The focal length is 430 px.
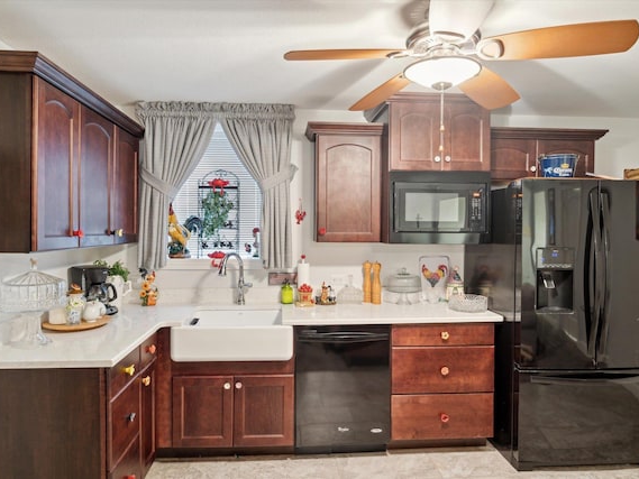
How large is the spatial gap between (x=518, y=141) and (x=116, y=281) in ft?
9.77

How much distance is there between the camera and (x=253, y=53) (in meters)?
2.28

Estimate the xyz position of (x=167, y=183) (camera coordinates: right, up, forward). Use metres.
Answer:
(-1.09, 0.40, 3.08)

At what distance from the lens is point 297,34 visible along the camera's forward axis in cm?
207

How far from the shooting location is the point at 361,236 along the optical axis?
9.98 ft

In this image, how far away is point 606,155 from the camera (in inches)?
140

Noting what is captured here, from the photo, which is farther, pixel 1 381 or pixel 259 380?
pixel 259 380

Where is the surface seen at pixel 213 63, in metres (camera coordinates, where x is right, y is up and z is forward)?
(-0.59, 0.99, 2.40)

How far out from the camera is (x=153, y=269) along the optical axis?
124 inches

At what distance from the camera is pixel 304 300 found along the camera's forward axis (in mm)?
3112

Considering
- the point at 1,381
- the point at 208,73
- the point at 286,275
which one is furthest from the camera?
the point at 286,275

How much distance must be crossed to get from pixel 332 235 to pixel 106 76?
1748 mm

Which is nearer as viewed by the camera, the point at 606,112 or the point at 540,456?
the point at 540,456

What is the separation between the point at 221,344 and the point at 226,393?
0.30 metres

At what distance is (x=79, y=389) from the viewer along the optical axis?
1840 mm

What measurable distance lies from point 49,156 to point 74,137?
10.5 inches

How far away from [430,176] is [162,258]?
197 cm

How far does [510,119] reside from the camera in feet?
11.3

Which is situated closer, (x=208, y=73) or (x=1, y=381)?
(x=1, y=381)

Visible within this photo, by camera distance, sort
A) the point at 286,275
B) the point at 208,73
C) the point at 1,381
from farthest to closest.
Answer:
1. the point at 286,275
2. the point at 208,73
3. the point at 1,381

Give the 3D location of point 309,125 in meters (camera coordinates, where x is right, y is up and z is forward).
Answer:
(-0.07, 0.80, 3.01)

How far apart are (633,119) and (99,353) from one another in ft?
13.6

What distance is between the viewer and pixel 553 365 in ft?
8.60
